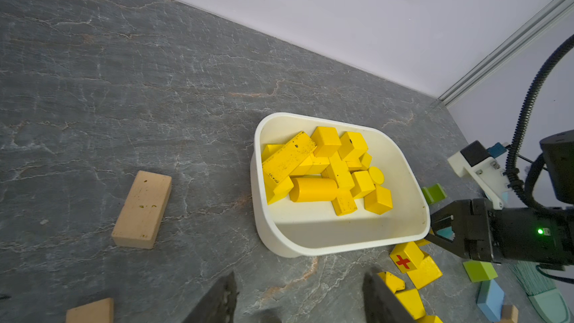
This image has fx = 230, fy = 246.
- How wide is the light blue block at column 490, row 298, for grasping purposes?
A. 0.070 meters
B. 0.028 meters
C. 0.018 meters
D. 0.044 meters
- D. 0.044 meters
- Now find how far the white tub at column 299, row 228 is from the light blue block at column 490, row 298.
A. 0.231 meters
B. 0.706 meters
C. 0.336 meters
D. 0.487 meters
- C. 0.336 meters
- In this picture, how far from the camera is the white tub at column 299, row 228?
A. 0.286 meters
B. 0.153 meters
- A. 0.286 meters
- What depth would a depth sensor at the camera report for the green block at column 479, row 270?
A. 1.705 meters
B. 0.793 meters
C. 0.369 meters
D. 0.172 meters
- C. 0.369 meters
